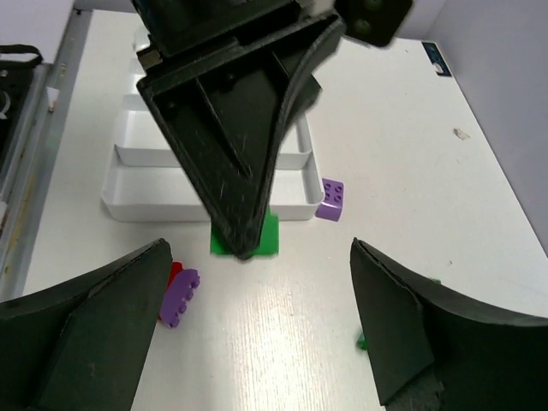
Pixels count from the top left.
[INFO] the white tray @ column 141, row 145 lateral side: left
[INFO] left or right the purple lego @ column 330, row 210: right
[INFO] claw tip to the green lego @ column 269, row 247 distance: 0.5 centimetres
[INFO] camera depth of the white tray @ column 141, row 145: 47.1 centimetres
